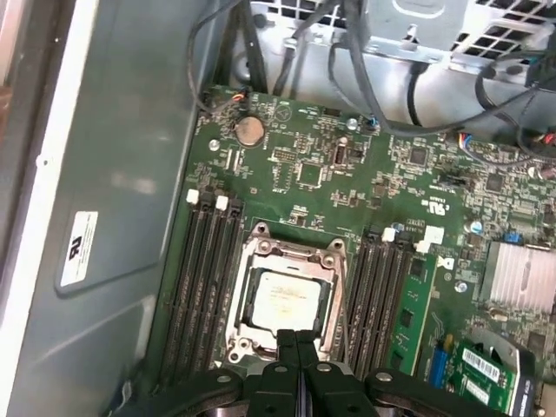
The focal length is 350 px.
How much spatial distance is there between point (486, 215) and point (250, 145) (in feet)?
0.581

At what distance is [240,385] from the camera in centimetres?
10.5

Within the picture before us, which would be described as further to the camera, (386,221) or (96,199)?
(386,221)

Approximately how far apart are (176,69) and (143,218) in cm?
8.9

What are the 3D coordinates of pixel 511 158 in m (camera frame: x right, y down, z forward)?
(0.171, -0.039, 0.248)

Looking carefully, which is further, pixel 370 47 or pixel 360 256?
pixel 360 256

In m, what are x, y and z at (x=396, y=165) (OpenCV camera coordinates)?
(0.087, -0.034, 0.249)

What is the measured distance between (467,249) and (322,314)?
11.4 centimetres

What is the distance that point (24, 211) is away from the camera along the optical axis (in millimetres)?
100

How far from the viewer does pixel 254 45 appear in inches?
10.18

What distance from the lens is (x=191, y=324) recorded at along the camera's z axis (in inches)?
9.71

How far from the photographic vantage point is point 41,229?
3.96 inches

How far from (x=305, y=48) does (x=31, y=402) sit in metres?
0.269

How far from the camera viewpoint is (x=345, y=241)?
248 mm

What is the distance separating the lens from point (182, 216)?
24.9cm

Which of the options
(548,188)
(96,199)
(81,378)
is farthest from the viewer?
(548,188)

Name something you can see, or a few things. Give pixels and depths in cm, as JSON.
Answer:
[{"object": "cpu cover", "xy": [295, 254], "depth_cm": 24.2}]

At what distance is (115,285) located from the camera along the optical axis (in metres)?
0.180
